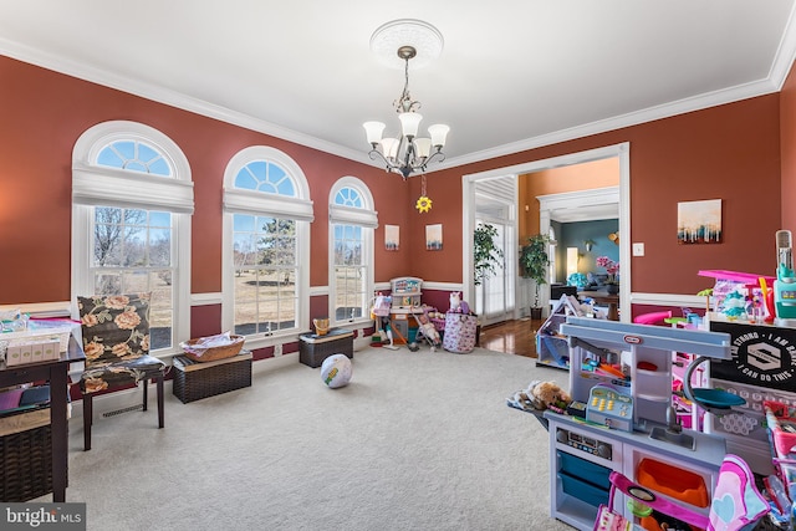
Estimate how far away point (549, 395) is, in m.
1.715
